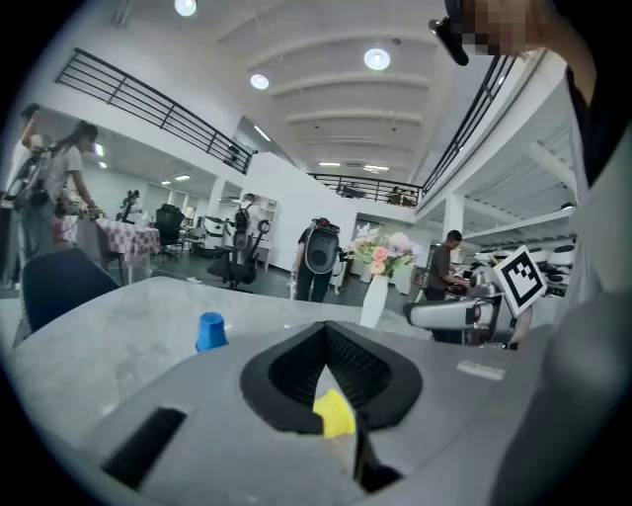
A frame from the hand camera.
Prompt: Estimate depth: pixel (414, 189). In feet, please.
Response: 15.8ft

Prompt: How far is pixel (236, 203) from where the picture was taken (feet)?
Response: 20.7ft

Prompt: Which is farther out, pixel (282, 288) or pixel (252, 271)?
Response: Pixel (282, 288)

